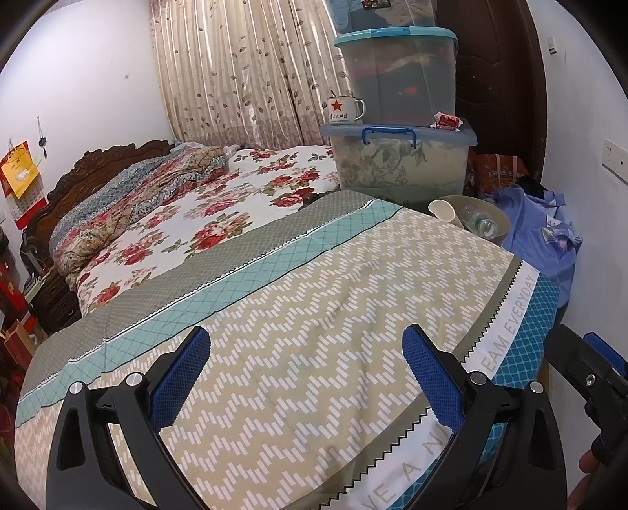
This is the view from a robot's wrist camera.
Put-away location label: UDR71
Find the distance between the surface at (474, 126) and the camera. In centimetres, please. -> 92.6 centimeters
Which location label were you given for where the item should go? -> UDR71
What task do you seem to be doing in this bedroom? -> Possibly making the bed or straightening the bedspread
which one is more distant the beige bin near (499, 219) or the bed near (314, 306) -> the beige bin
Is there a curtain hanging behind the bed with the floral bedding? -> Yes, there is.
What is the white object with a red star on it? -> A mug
